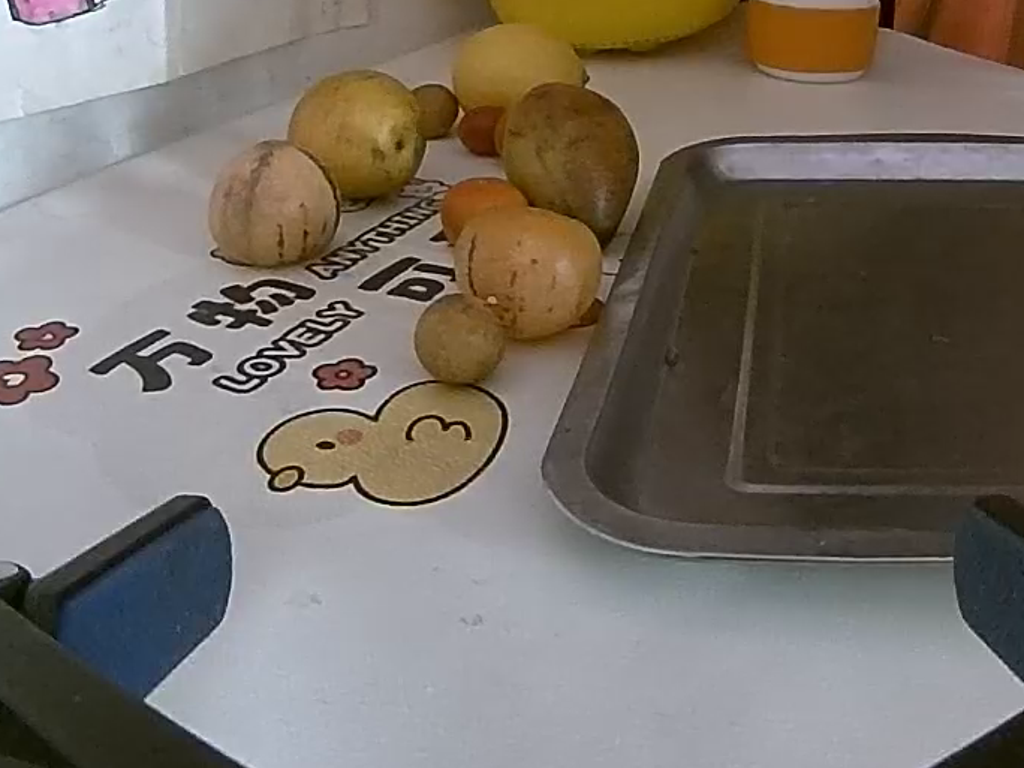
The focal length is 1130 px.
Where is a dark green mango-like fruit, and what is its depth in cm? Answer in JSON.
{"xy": [574, 157], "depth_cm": 40.1}
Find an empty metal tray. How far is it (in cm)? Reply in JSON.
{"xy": [955, 345], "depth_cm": 33.2}
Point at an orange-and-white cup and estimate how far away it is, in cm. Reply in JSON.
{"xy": [816, 0], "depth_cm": 61.6}
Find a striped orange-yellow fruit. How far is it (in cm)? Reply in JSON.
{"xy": [529, 270], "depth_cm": 32.4}
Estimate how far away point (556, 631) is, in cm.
22.1
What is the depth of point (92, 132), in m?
0.48
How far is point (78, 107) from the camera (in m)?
0.47
